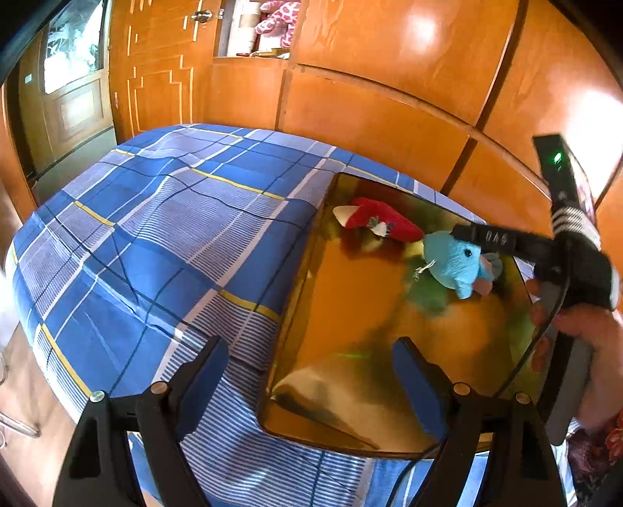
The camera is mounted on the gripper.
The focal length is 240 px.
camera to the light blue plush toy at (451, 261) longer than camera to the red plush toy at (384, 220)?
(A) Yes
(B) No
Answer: (B)
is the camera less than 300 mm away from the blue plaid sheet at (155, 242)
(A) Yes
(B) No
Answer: (A)
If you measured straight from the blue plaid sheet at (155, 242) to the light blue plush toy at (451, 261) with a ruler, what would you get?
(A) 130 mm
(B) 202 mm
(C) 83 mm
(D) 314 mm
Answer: (D)
